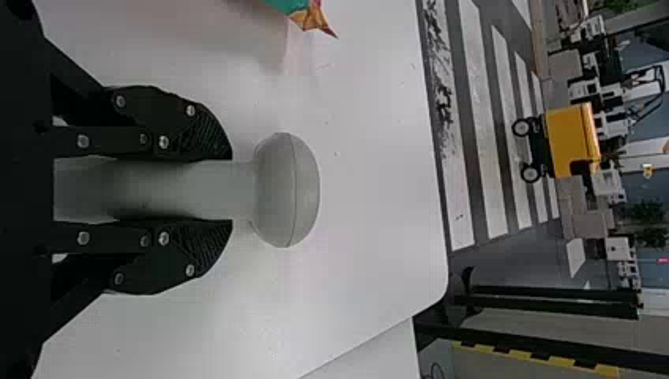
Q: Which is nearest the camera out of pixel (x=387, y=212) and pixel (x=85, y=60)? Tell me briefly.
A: Should be pixel (x=85, y=60).
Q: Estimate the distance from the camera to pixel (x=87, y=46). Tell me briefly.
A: Roughly 184 mm.
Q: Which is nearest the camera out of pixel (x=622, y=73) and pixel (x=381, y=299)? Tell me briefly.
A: Should be pixel (x=381, y=299).
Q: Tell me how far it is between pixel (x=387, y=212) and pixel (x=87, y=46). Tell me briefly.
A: Somewhere around 293 mm.
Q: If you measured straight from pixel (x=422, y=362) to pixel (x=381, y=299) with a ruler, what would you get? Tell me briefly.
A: Just about 1678 mm.
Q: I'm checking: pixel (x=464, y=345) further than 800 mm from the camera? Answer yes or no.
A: yes
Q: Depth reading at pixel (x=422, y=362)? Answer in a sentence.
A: It's about 1782 mm away.
